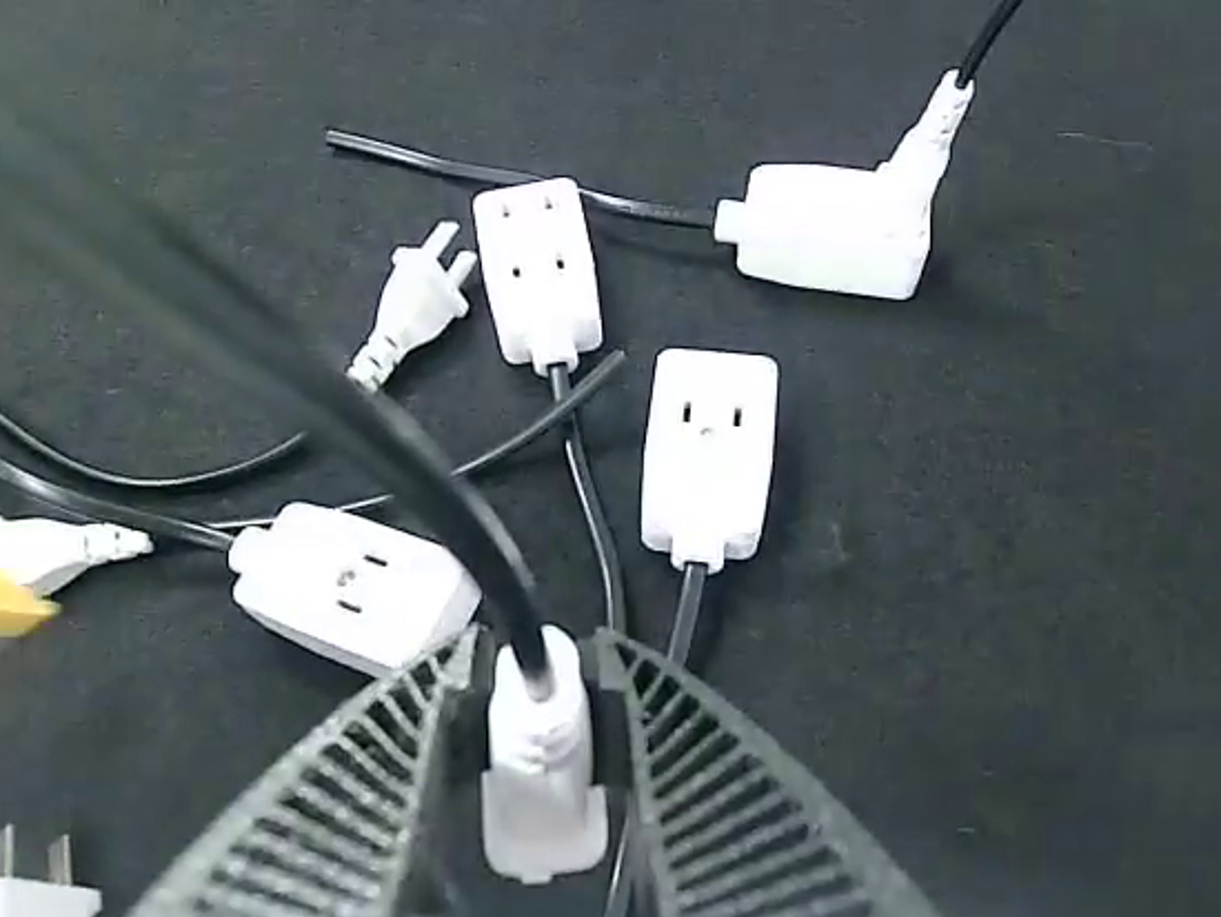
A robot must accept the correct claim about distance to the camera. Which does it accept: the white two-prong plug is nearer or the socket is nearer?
The white two-prong plug is nearer.
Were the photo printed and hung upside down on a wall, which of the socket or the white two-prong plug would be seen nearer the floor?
The socket.
